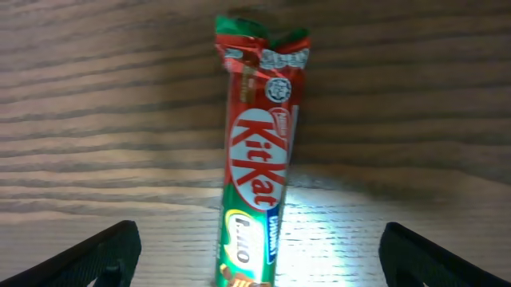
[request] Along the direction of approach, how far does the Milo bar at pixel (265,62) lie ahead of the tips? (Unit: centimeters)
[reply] 3.0
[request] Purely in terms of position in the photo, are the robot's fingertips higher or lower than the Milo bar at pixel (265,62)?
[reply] lower
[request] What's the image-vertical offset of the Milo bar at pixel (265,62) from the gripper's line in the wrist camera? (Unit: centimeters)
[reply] up: 5.7
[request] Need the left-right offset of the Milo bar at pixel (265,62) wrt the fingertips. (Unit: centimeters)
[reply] right: 0.4
